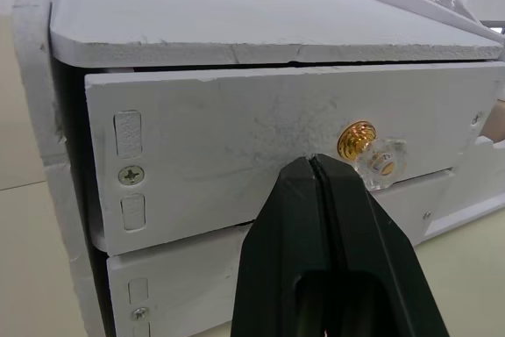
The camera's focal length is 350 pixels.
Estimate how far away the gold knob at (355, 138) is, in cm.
10.6
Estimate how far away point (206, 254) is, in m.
0.103
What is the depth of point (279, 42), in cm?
8.3
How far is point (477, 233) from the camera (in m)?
0.215
